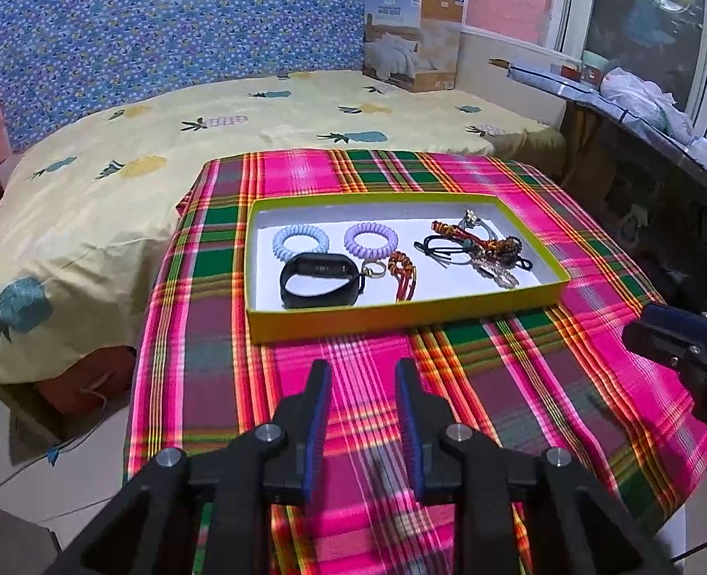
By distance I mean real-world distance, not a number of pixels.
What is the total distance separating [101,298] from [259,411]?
41.0 cm

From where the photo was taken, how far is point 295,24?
3.748 ft

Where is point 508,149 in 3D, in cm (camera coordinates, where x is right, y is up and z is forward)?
(48.2, 42.9, 89.5)

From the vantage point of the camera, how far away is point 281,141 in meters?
0.696

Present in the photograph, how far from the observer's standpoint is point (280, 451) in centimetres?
7.4

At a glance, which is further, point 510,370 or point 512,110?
point 512,110

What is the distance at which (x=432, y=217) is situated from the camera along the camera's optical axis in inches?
14.36

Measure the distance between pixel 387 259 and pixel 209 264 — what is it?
164 mm

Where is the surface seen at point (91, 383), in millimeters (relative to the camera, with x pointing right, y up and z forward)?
(-594, -218, 559)

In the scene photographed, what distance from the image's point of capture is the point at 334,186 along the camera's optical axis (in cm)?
40.8

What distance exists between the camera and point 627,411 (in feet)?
0.639

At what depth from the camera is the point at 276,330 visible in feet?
0.727

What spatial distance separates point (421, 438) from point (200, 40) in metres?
1.508

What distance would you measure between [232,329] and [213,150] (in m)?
0.586

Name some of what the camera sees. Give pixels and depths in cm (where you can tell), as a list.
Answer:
- plaid table (294, 369): 21.8 cm
- beaded red-cord charm (403, 272)
- shallow yellow-green tray (409, 319): 24.0 cm
- black wristband (323, 280): 28.1 cm

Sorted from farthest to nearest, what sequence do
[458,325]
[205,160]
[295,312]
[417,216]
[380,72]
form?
[380,72]
[205,160]
[417,216]
[458,325]
[295,312]

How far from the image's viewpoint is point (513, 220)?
338mm

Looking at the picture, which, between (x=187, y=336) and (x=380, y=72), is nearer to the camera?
(x=187, y=336)
